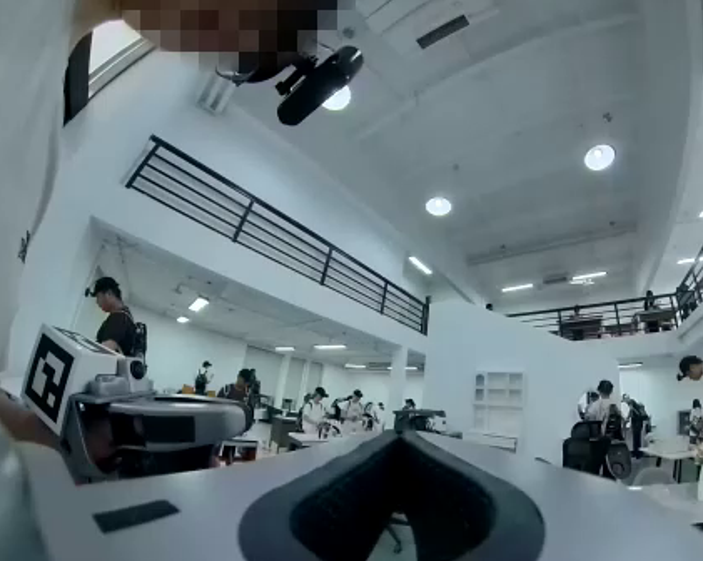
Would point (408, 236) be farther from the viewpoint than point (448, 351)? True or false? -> True.
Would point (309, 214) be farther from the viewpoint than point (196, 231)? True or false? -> True.
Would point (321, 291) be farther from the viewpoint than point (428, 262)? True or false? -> False.
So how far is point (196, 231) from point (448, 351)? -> Between point (196, 231) and point (448, 351), the distance is 4.99 metres.
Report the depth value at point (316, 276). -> Point (316, 276) has a depth from the camera of 4.33 metres.
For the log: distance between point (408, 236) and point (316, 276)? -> From point (408, 236) to point (316, 276) it is 2.80 metres.
